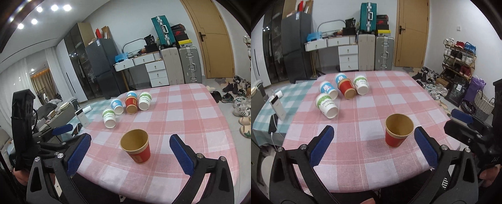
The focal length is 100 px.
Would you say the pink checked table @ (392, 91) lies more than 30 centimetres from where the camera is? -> yes
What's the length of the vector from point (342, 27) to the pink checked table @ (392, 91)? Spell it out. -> one hundred ninety-eight centimetres
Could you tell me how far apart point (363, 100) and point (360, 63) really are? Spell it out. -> one hundred forty-eight centimetres
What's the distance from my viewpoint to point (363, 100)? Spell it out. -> forty-four centimetres
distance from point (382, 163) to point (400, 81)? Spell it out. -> fifty-two centimetres
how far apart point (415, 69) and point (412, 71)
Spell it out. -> thirty-two centimetres
